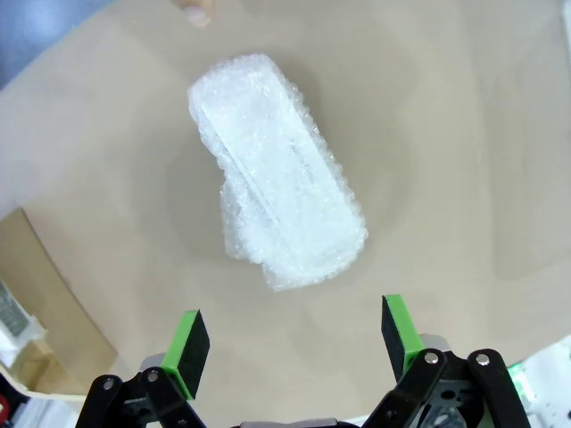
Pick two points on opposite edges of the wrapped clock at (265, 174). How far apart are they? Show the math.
Physical span ≈ 7.6 cm
Opposite edges: (220, 196), (326, 147)
Span in pixels = √((326 - 220)² + (196 - 147)²) = 117 px
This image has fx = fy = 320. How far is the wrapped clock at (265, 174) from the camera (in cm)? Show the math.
Depth = focal length · physical span / span in pixels = 320 · 7.6 / 117 = 20.8 cm
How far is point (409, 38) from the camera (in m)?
0.222
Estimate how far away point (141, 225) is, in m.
0.300
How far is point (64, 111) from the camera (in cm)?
25.1
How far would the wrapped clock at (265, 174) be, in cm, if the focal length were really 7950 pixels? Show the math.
Depth = focal length · physical span / span in pixels = 7950 · 7.6 / 117 = 516.4 cm
